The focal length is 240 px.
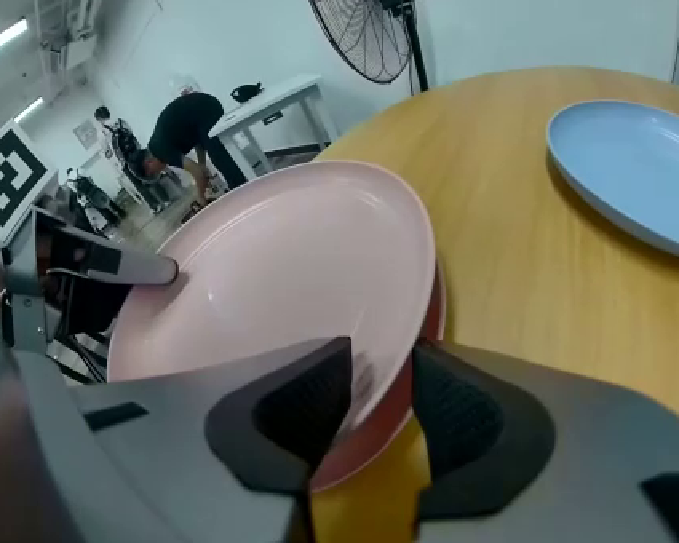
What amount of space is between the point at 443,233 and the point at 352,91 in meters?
1.85

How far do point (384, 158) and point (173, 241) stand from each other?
0.860ft

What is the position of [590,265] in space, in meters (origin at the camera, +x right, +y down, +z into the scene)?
(0.175, 0.005, 0.119)

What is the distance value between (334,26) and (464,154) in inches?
30.08

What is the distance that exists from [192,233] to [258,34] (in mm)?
2219

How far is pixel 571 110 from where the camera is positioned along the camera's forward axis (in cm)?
15.8

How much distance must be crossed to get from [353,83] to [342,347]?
1936 mm

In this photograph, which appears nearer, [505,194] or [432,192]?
[505,194]

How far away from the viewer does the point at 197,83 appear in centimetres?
208.2

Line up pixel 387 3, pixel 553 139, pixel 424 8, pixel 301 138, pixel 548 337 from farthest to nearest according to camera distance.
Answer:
pixel 301 138 > pixel 424 8 > pixel 387 3 > pixel 553 139 > pixel 548 337

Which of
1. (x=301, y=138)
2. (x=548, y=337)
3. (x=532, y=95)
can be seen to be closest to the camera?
(x=548, y=337)

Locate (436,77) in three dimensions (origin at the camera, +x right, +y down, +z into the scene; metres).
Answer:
(0.579, -1.197, 1.115)

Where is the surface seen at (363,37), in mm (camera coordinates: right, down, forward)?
(57, -871, 649)

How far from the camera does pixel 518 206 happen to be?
0.17 m

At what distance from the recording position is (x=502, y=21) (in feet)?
2.11

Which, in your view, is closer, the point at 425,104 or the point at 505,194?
the point at 505,194

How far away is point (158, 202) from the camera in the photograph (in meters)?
3.38

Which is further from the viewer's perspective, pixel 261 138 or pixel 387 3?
pixel 261 138

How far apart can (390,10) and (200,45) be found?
2269 millimetres

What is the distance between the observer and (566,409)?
44 millimetres

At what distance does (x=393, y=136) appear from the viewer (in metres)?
0.32

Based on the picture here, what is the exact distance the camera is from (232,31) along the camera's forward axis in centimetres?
140.9

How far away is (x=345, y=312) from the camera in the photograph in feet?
0.51
